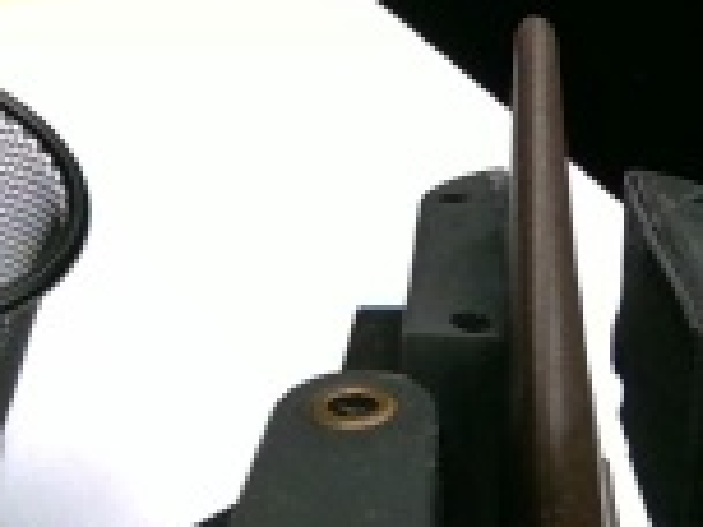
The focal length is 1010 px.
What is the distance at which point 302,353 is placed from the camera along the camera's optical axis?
38.0 cm

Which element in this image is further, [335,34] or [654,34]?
[654,34]

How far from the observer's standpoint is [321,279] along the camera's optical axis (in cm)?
41.4

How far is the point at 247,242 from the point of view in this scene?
16.27 inches

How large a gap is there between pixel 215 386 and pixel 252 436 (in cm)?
2.3

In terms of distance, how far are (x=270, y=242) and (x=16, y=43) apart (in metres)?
0.141

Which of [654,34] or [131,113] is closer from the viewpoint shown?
[131,113]

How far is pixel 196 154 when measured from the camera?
441 mm

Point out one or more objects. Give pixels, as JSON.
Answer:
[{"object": "comb", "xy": [552, 469]}]

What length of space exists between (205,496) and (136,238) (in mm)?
114

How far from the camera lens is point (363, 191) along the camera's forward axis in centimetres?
47.0

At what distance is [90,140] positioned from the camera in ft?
1.384

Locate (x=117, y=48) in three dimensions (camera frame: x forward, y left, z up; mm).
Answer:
(477, 104, 98)

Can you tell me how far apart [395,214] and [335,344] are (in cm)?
9.7

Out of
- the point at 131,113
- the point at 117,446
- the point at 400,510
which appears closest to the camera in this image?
the point at 400,510

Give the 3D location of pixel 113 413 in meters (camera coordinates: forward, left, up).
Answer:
(0.330, 0.073, -0.047)

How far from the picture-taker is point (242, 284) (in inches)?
15.51

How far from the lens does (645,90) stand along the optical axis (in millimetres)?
1182
